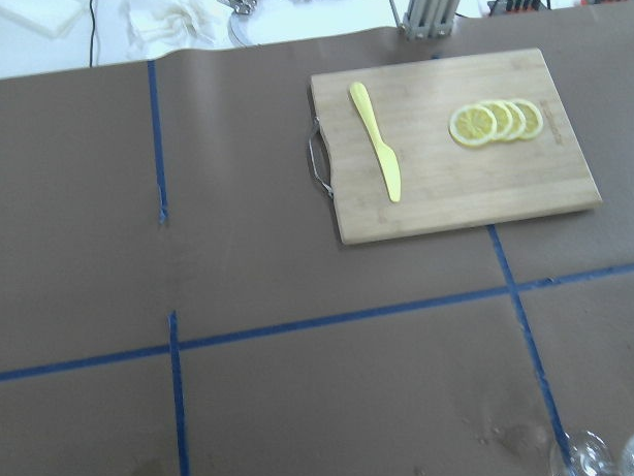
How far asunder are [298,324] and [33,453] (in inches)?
12.16

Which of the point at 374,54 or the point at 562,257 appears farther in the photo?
the point at 374,54

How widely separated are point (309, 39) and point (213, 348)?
0.452m

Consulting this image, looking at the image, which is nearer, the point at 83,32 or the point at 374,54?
the point at 374,54

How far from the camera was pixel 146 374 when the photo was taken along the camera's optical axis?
1.730 ft

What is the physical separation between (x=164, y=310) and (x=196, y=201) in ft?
0.460

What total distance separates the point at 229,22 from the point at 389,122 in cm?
37.6

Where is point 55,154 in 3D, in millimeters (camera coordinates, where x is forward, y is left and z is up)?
(621, 339, 109)

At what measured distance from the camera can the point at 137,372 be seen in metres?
0.528

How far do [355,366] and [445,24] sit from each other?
0.486 metres

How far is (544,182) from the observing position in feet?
1.994

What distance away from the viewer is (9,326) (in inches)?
21.33

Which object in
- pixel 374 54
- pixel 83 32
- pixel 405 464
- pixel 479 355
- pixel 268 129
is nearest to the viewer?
pixel 405 464

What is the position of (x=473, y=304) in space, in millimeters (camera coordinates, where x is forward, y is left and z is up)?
(566, -184, -78)

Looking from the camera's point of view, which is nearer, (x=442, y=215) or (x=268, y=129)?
(x=442, y=215)

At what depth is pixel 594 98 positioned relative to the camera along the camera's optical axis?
2.214 feet

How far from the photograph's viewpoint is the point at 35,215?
59.1 centimetres

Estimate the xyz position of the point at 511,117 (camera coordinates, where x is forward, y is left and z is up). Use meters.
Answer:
(0.626, -0.252, 0.156)

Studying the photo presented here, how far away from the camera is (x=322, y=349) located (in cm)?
54.2

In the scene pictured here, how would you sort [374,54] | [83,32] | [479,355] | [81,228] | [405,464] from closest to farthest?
[405,464]
[479,355]
[81,228]
[374,54]
[83,32]

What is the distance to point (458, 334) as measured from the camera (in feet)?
1.813

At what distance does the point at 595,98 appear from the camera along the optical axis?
26.57 inches

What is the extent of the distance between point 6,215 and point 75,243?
0.322 ft
